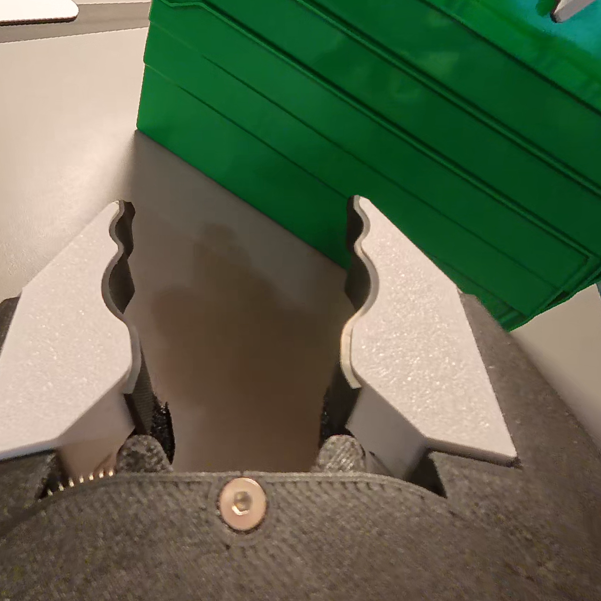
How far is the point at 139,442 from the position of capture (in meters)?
0.061

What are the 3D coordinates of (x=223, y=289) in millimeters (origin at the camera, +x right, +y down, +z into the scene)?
(-45, -8, 217)

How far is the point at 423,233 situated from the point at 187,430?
170 mm

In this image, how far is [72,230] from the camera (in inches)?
7.23

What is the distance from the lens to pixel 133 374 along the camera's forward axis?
71 millimetres

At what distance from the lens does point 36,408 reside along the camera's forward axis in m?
0.063

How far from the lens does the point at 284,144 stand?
0.744 feet

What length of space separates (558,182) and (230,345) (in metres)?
0.179

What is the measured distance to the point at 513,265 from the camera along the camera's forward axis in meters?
0.242

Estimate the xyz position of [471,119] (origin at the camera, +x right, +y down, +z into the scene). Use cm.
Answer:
(8.1, -9.0, 19.4)

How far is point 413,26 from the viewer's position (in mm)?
172

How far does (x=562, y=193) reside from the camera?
0.682ft

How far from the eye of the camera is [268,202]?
26.1cm

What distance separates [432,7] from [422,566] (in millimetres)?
201

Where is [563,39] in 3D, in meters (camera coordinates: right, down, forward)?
(0.106, -0.109, 0.164)
